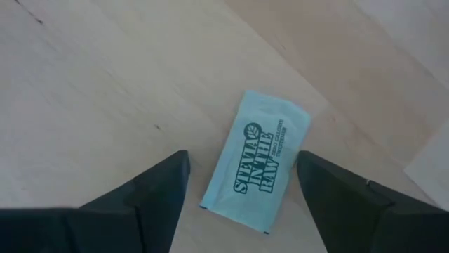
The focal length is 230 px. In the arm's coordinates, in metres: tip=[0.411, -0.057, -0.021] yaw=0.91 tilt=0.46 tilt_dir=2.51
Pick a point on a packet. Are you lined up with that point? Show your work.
Packet: pixel (263, 165)
Going straight down, the gripper lands at: (246, 165)
Gap right in the image: about 0.006 m
Gap up in the image: about 0.001 m
Image right, in the arm's axes = (cos(yaw), sin(yaw)) = (cos(0.91), sin(0.91)) = (0.614, 0.790)
Image up, in the arm's axes = (-sin(yaw), cos(yaw)) = (-0.790, 0.614)
Move = gap right * image right + gap up * image up = 0.006 * (0.614, 0.790) + 0.001 * (-0.790, 0.614) = (0.003, 0.005) m
Goal = tip + move = (0.411, -0.057) + (0.003, 0.005) = (0.414, -0.052) m
Distance to move = sqrt(0.003^2 + 0.005^2) = 0.006 m
Lined up (within 0.02 m)? 0.006 < 0.02, so yes
